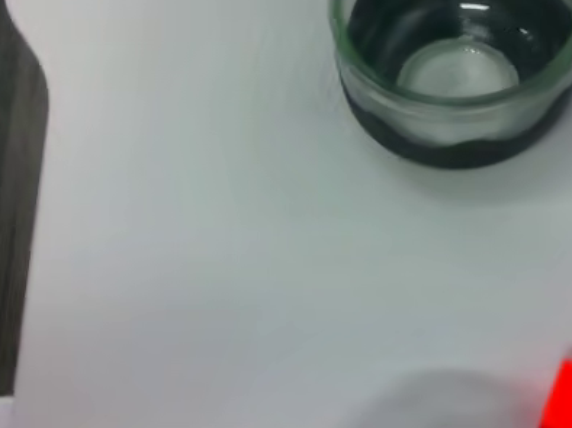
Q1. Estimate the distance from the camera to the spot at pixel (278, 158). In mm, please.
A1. 297

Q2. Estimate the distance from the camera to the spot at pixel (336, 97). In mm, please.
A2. 302

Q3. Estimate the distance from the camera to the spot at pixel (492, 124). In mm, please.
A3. 260

